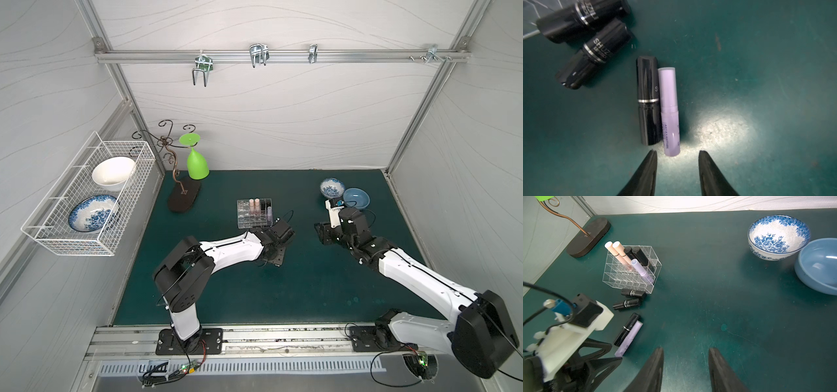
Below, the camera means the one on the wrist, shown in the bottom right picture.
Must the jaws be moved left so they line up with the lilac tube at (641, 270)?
yes

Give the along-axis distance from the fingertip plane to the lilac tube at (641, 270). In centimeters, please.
Approx. 20.5 centimeters.

